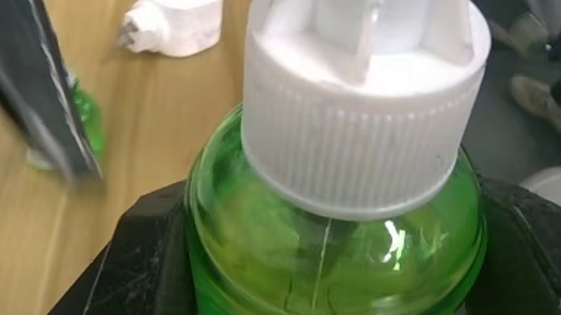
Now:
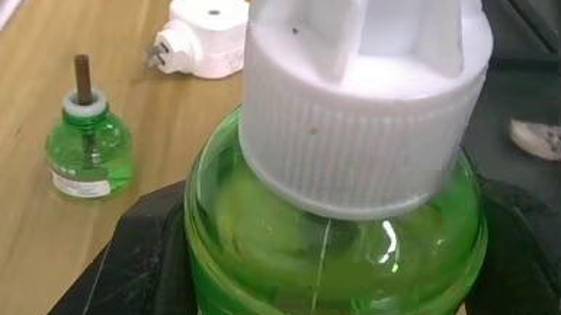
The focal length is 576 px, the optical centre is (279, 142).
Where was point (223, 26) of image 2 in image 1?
[189, 6]
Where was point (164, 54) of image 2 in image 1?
[133, 33]
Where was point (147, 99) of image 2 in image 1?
[117, 77]
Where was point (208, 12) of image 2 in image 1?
out of view
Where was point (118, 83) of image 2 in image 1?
[88, 62]
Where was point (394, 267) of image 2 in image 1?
moved
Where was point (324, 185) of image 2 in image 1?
moved
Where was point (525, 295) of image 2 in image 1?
on the gripper
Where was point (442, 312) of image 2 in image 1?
on the gripper
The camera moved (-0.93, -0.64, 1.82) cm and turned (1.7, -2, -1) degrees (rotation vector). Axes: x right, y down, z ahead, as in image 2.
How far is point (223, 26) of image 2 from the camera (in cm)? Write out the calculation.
Same point in image 1: (189, 6)
Lens distortion: small
With the camera's turn undone = (189, 6) rotated by (-1.7, 2, 1) degrees = (212, 23)
Shift in x = 212 - 223 = -11 px
Pixels from centre = 212 - 279 = -67 px
Depth = (focal length * move right - pixels from centre * move ahead) / shift = (576 * (-0.93) - (-67) * 1.82) / (-11) = (-535.68 - (-121.94)) / (-11) = -413.74 / (-11) = 37.6 cm
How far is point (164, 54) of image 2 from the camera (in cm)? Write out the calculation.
Same point in image 1: (133, 33)
Lens distortion: small
With the camera's turn undone = (133, 33) rotated by (-1.7, 2, 1) degrees = (157, 49)
Shift in x = 157 - 164 = -7 px, too small to triangulate
Depth by eye ~ 38.3 cm
